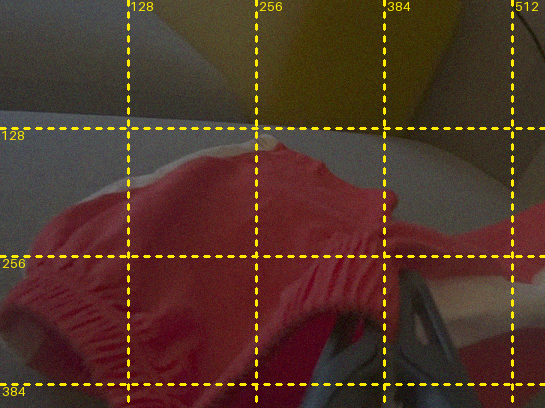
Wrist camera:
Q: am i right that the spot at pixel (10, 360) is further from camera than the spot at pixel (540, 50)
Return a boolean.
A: False
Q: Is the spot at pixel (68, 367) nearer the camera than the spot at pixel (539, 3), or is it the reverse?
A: The spot at pixel (68, 367).
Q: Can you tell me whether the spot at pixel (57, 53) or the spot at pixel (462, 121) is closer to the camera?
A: The spot at pixel (57, 53).
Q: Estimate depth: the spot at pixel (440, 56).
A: 0.775 metres.
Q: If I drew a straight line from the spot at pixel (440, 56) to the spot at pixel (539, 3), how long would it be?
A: 0.179 metres.
